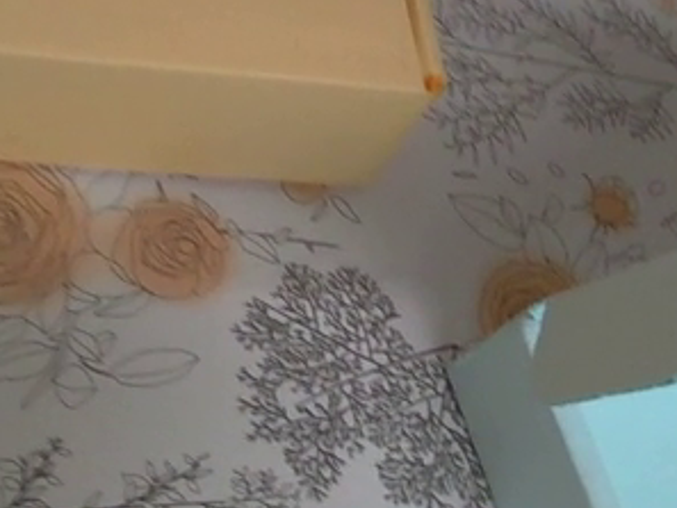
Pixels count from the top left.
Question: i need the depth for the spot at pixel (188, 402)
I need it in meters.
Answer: The camera is 0.204 meters from the spot at pixel (188, 402).

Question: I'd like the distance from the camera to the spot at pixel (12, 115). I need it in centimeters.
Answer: It's 19.2 centimeters away.

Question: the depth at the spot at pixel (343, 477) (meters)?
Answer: About 0.212 meters from the camera.

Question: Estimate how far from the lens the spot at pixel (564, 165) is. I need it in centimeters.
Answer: 28.3 centimeters from the camera.

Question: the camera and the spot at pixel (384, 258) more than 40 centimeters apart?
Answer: no

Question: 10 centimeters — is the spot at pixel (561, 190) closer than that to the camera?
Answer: no

